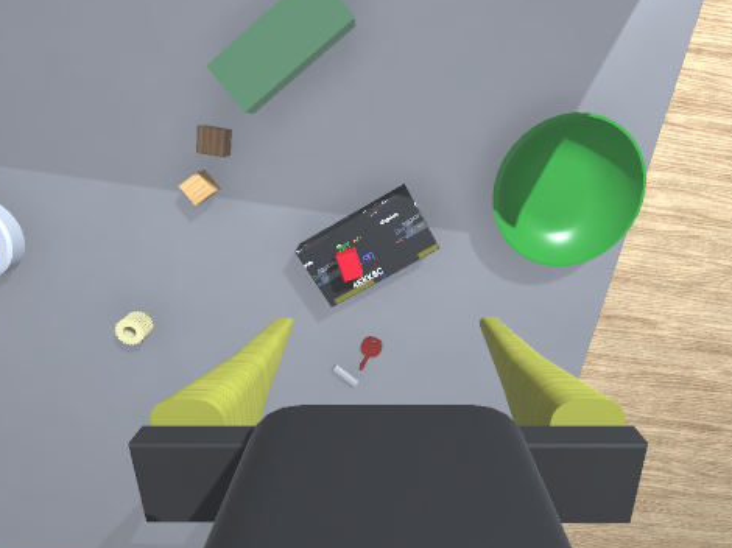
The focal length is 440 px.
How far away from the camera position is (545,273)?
0.487 meters

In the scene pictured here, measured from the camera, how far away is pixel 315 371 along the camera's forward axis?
0.531 m

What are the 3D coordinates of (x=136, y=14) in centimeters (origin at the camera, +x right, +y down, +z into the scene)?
(-21.2, -24.1, 40.7)

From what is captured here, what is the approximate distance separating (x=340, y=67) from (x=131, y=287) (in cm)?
32.9

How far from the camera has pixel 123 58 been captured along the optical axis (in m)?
0.419

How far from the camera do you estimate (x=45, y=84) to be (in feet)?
1.405

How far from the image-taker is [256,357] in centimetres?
11.8

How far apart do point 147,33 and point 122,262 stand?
23.4 centimetres

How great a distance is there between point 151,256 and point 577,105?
0.474m

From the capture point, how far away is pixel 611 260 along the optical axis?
18.95 inches

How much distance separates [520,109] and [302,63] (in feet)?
0.715

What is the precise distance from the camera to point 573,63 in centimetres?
41.5

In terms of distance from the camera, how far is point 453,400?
54.3 cm

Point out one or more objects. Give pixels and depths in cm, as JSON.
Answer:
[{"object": "box", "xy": [374, 242], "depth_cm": 44.1}, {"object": "block", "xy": [349, 265], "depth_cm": 42.7}, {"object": "cube", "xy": [200, 187], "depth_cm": 43.5}, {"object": "bowl", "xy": [569, 189], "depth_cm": 45.1}, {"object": "key", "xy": [369, 349], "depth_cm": 51.7}]

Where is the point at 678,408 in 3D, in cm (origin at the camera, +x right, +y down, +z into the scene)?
(97.5, 42.0, 133.0)
